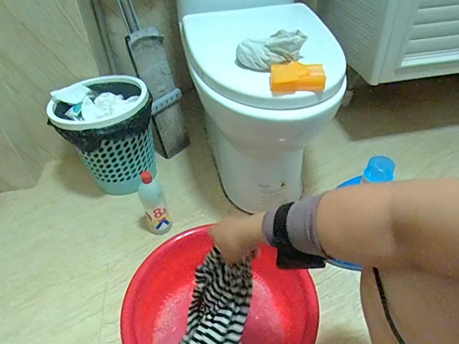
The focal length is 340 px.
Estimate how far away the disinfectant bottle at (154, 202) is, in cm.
89.0
